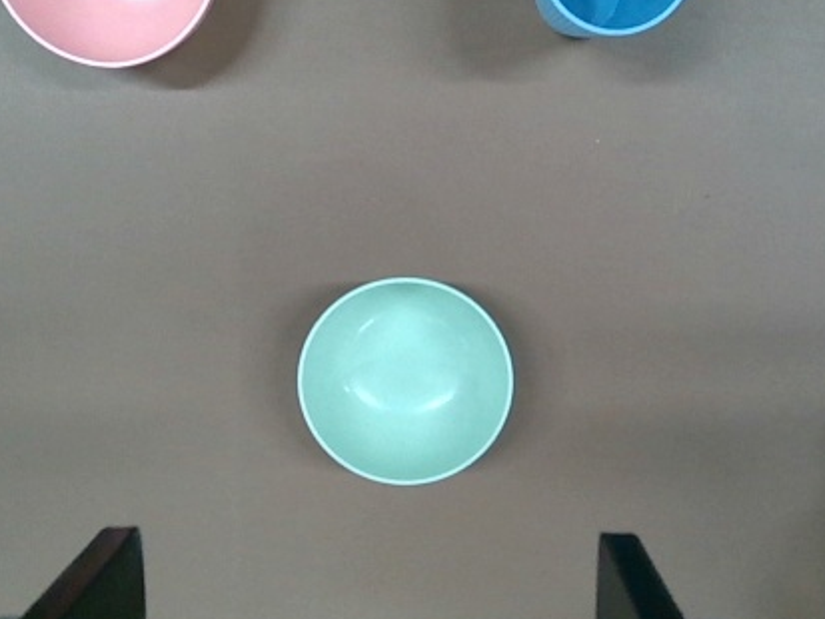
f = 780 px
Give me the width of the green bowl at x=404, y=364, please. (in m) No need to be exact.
0.14 m
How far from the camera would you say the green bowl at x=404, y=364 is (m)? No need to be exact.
0.54 m
